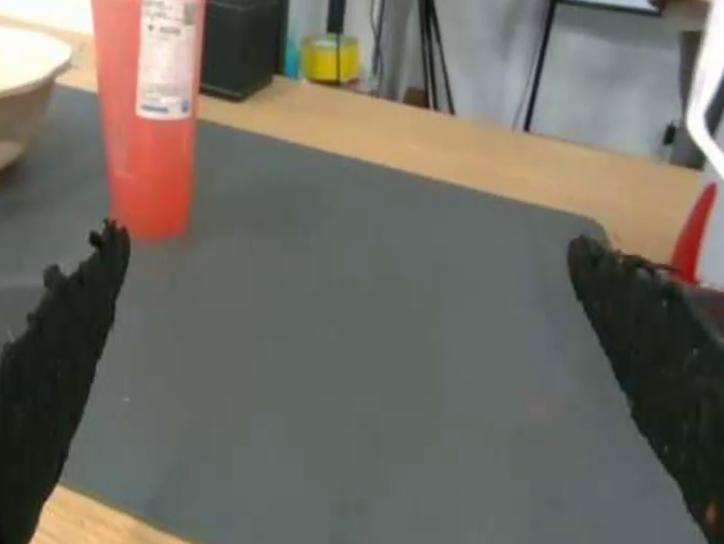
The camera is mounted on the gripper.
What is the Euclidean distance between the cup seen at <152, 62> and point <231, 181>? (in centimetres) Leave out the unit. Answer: 15.1
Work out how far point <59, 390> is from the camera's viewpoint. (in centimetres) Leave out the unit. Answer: 8.9
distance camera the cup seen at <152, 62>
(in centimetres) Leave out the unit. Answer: 31.2
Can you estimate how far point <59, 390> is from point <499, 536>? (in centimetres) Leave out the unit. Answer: 20.0
